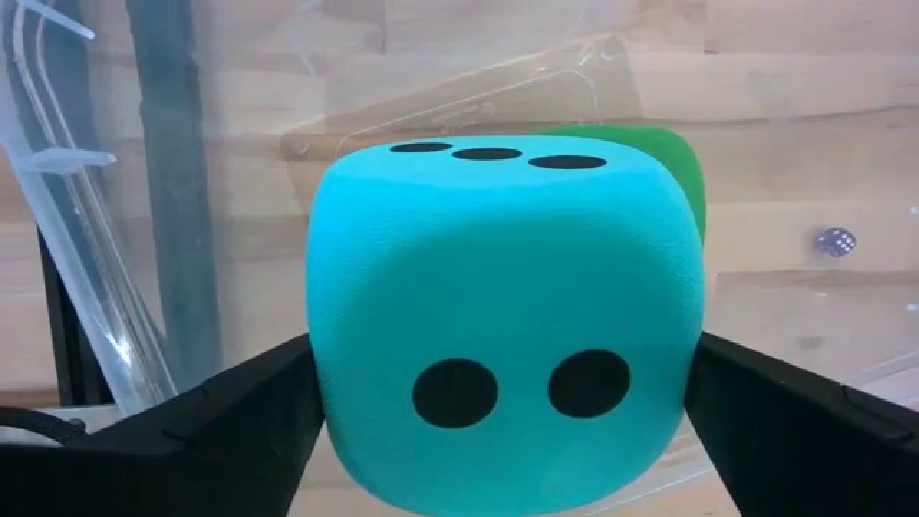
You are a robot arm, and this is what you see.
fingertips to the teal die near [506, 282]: 0.03 meters
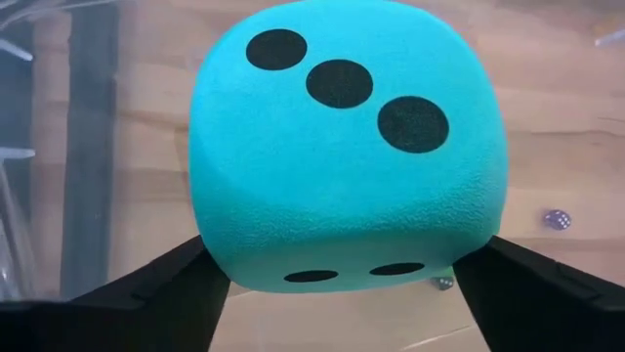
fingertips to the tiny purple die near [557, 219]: 0.27 meters
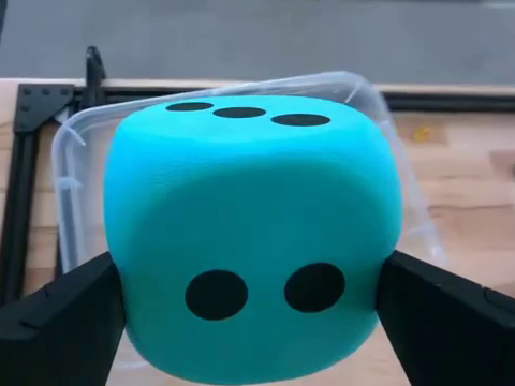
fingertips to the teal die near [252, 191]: 0.04 meters
